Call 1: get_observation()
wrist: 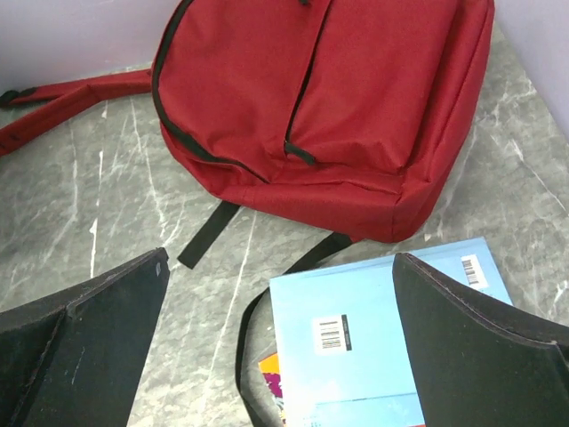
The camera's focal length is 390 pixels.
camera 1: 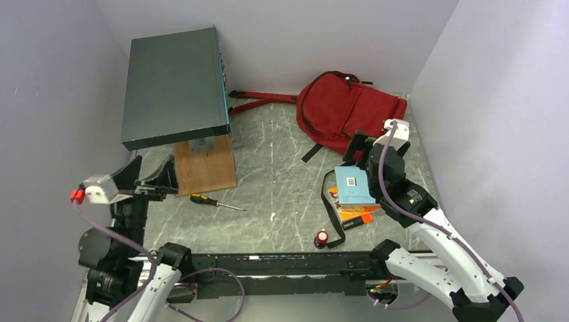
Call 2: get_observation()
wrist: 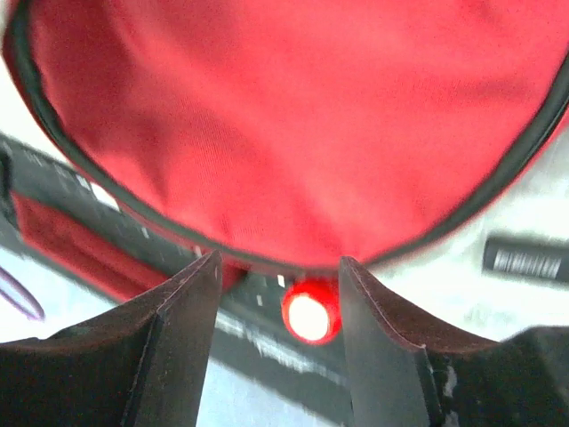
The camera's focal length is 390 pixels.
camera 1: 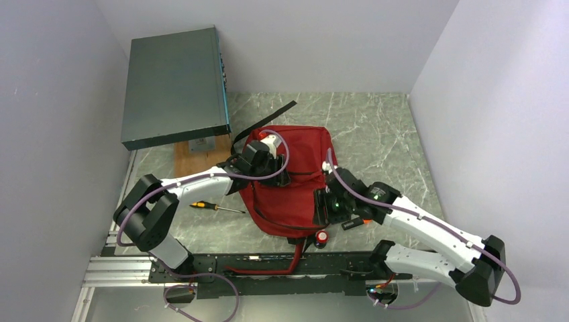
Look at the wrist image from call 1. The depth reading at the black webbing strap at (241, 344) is 41 cm.
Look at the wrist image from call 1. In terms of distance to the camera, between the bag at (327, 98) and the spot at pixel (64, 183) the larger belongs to the spot at pixel (64, 183).
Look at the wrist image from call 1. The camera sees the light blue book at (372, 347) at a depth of 34 cm.
